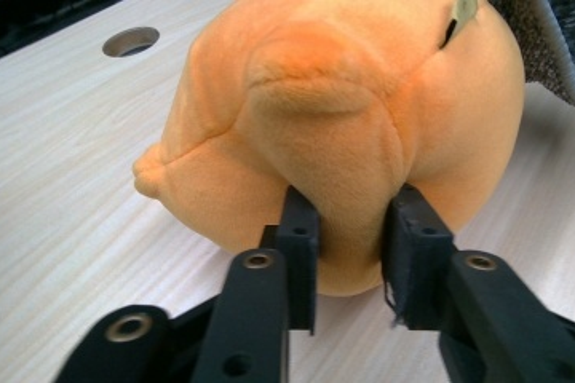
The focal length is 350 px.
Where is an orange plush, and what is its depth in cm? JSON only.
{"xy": [347, 99], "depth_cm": 7.8}
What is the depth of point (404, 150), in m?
0.089
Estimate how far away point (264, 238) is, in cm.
8.9
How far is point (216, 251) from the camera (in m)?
0.170
